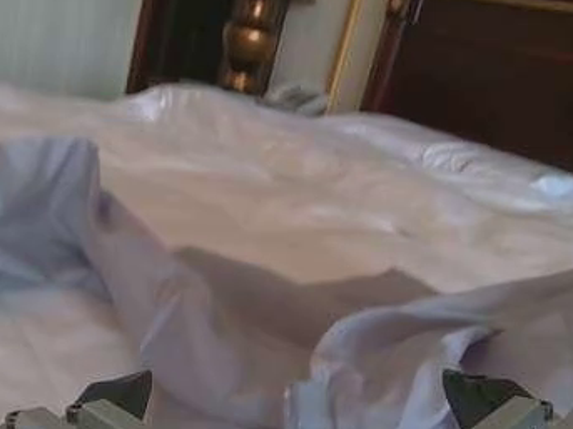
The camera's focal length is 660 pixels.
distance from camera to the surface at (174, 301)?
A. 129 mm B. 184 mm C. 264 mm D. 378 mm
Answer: D
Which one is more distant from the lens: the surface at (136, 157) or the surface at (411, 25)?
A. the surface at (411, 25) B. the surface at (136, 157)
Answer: A
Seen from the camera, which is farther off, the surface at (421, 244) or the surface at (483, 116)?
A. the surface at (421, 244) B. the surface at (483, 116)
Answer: B
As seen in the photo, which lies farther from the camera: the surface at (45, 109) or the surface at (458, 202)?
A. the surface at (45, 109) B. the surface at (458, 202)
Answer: A
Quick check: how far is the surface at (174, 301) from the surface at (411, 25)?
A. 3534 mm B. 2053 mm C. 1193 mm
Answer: B
